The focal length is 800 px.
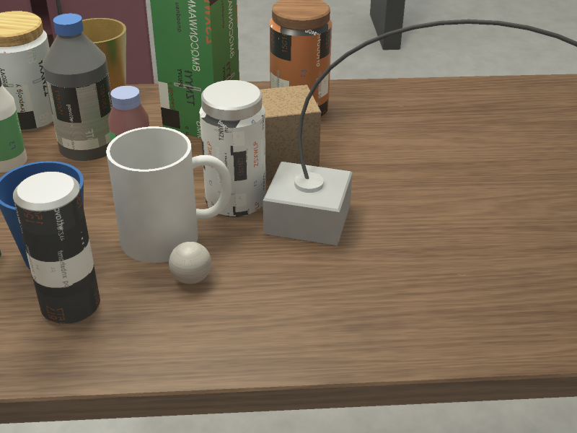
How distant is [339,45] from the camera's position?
2860 millimetres

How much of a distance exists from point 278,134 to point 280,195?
3.80 inches

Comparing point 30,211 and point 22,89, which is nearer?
point 30,211

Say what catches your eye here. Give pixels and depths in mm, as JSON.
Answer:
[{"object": "jar", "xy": [234, 144], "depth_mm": 780}, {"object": "mug", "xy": [158, 193], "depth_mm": 732}, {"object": "can", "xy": [58, 246], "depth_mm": 654}, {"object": "ball", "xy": [190, 263], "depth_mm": 731}]

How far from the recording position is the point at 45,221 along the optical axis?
0.64 meters

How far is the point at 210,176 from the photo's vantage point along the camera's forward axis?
0.81 m

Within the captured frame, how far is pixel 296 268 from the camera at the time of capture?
0.78 m

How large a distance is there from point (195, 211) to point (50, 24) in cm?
171.6

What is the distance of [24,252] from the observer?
2.461 feet

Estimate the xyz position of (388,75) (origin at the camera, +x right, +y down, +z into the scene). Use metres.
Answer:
(0.336, -0.474, 2.678)

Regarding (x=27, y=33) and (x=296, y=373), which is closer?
(x=296, y=373)

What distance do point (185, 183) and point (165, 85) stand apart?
0.24 meters

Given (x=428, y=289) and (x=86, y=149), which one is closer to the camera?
(x=428, y=289)

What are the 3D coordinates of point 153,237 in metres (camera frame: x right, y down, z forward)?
(-0.129, 0.020, 0.762)

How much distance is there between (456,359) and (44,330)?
14.21 inches

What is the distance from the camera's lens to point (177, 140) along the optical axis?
775 mm

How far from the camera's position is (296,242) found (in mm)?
808

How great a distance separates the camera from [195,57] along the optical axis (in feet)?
2.96
